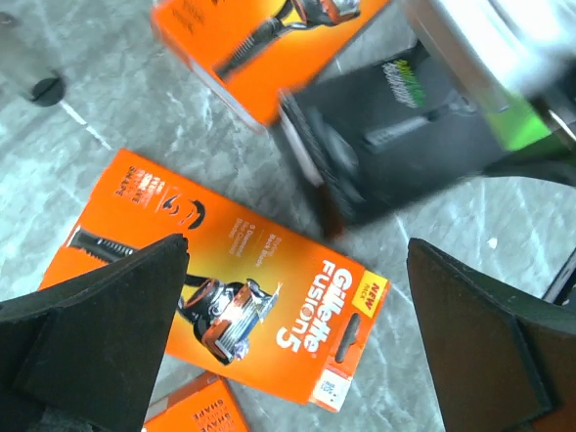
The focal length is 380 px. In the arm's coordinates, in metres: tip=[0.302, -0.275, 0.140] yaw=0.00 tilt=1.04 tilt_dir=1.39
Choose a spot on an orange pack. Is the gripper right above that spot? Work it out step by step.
Orange pack: pixel (277, 314)
Going straight down, the gripper lands at: (254, 246)
Error right in the image ≈ 0.017 m
Error up in the image ≈ -0.044 m
Image right, in the arm's axes = (cos(yaw), sin(yaw)) = (cos(0.00), sin(0.00)) = (1.000, 0.000)
Image up, in the arm's axes = (-sin(yaw), cos(yaw)) = (0.000, 1.000)
Move = error right · image right + error up · image up = 0.017 · (1.000, 0.000) + (-0.044) · (0.000, 1.000) = (0.017, -0.044) m
New position = tip + move = (0.302, -0.275) + (0.017, -0.044) = (0.319, -0.319) m
Distance to move = √(0.017² + (-0.044)²) = 0.047 m
Lined up (within 0.02 m)? 0.047 ≥ 0.02, so no
